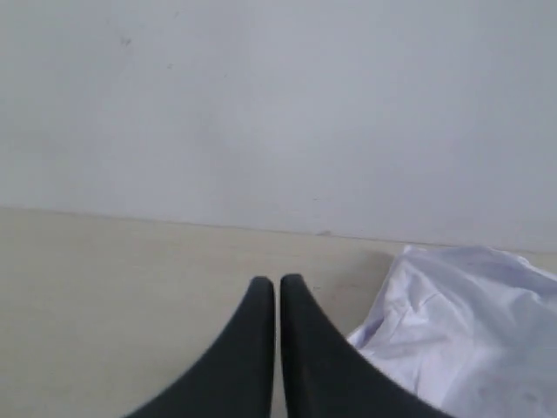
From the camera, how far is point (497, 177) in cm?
57.3

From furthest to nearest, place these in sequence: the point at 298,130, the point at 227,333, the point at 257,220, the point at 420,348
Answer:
the point at 257,220 → the point at 298,130 → the point at 420,348 → the point at 227,333

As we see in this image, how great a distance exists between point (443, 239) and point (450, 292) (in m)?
0.143

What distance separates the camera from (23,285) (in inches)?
27.03

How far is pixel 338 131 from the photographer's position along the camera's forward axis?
0.602 m

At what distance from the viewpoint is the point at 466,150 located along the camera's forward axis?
1.856 feet

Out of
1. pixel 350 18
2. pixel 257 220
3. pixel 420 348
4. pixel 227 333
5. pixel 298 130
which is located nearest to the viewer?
pixel 227 333

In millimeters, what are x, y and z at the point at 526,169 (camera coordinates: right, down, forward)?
(320, -29, 558)

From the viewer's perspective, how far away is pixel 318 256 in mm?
664

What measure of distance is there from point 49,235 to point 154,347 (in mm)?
400

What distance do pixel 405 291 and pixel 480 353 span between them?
109 millimetres

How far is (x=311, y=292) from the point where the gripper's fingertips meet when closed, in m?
0.489

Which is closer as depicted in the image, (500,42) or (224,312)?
(500,42)

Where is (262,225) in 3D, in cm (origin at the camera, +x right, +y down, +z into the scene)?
(-2.5, 5.9, 73.4)

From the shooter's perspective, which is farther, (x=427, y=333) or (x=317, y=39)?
(x=317, y=39)

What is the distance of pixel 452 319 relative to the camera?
484 mm

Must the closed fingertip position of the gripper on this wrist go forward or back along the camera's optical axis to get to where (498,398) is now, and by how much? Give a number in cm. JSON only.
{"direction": "forward", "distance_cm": 27.5}

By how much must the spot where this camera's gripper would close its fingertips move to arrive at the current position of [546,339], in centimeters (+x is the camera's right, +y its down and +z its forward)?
(26.7, 11.4, 31.2)

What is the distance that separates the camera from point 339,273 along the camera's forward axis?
2.037ft

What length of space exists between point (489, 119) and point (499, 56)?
78 mm

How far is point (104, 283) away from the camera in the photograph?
0.667m

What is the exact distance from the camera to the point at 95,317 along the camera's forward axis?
0.603 m

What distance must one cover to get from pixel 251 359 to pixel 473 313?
48.3 centimetres

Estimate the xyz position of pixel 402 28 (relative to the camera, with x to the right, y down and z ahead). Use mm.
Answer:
(147, -192, 509)

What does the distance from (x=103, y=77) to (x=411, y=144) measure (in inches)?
18.65

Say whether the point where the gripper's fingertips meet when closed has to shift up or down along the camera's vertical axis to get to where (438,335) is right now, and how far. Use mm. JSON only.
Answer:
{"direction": "down", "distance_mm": 116}
